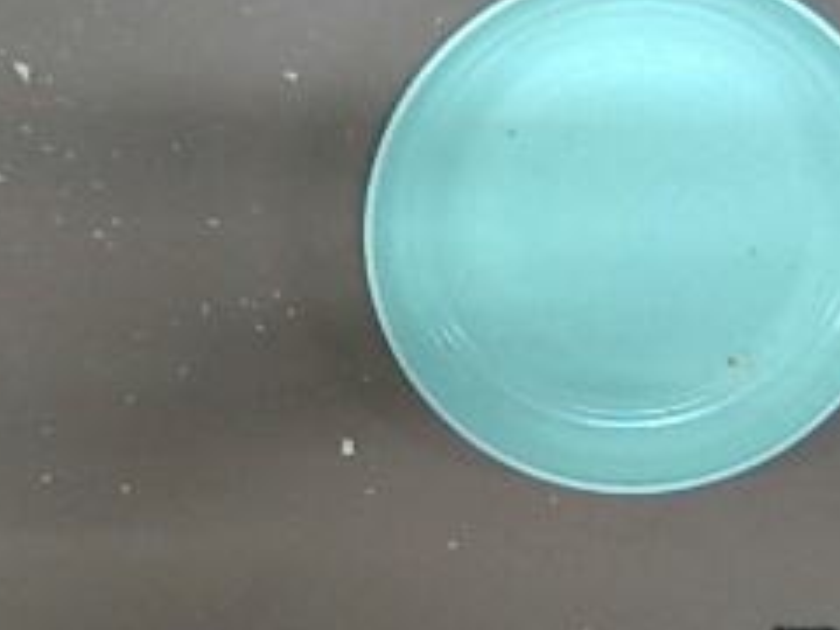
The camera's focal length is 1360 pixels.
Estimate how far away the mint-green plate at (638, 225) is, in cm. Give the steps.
True size: about 19.8 cm
Opposite edges: (447, 419), (833, 33)
Size in pixels = sqrt((833 - 447)^2 + (419 - 33)^2) = 546 px
Depth = focal length * true size / size in pixels = 1360 * 19.8 / 546 = 49.3 cm
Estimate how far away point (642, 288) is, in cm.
51.1
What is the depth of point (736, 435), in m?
0.513
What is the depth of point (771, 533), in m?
0.535
